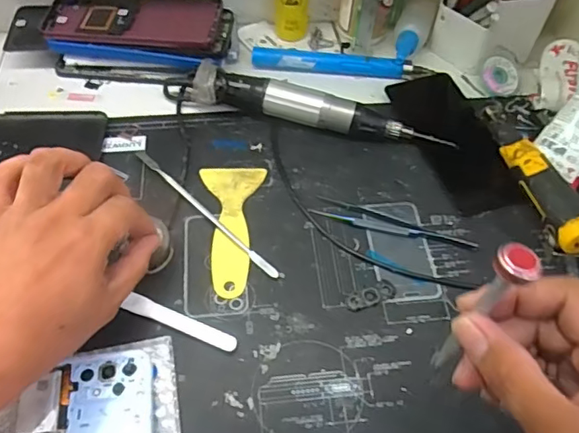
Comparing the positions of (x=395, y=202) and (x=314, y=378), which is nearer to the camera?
(x=314, y=378)

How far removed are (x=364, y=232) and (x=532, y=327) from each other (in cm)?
18.7

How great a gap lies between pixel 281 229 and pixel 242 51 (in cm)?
23.3

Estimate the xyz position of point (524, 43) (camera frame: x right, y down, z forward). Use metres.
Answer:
(0.235, -0.173, 0.526)

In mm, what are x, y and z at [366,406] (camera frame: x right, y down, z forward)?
(50, 125, 344)

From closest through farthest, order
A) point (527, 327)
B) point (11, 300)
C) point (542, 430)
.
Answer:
1. point (542, 430)
2. point (527, 327)
3. point (11, 300)

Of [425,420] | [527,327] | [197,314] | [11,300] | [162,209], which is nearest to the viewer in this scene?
[527,327]

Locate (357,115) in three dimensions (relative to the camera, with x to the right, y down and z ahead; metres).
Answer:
(0.060, -0.090, 0.467)

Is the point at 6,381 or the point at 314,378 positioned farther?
the point at 314,378

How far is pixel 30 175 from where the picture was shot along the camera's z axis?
300 millimetres

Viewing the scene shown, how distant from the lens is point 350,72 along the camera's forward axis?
53.5 centimetres

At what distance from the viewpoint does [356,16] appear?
1.750ft

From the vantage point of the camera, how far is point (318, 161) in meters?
0.468

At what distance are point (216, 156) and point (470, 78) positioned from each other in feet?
0.910

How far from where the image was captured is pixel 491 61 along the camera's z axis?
1.736ft

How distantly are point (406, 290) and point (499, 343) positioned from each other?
6.48 inches

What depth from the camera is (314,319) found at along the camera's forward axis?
0.379 m

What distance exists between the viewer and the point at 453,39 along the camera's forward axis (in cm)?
53.9

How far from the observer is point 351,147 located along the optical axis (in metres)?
0.476

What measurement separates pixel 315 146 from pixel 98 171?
21.0 cm

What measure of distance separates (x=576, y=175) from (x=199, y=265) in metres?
0.321

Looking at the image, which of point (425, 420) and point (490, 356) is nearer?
point (490, 356)

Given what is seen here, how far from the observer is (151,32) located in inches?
20.04
